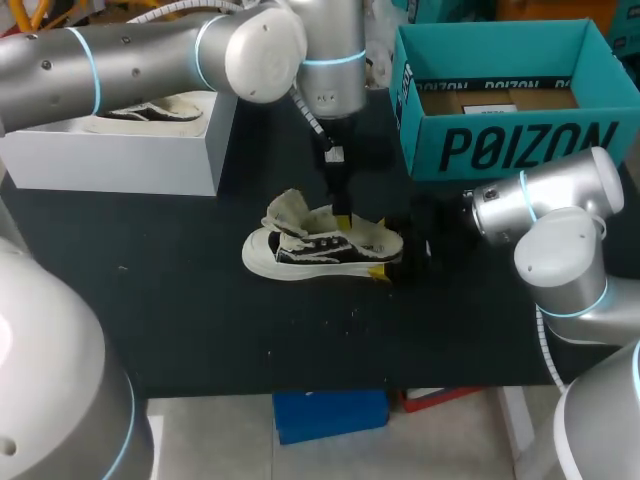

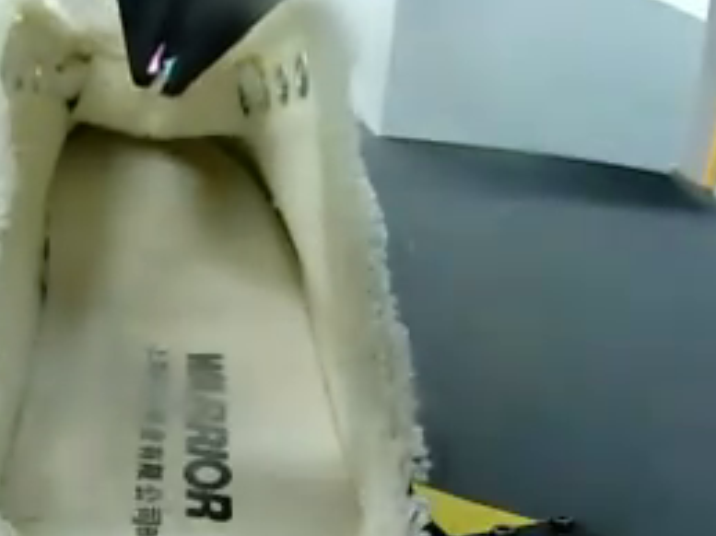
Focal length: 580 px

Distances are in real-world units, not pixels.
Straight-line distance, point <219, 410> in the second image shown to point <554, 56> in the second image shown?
0.363 m.

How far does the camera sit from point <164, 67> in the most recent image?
0.091 m.

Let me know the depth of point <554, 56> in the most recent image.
0.383 m.

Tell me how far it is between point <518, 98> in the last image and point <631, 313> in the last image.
0.207 m.

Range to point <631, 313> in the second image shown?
0.237 m.

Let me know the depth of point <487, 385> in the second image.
0.179 m.

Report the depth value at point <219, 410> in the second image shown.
0.118 m.

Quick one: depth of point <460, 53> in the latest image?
0.366 m.

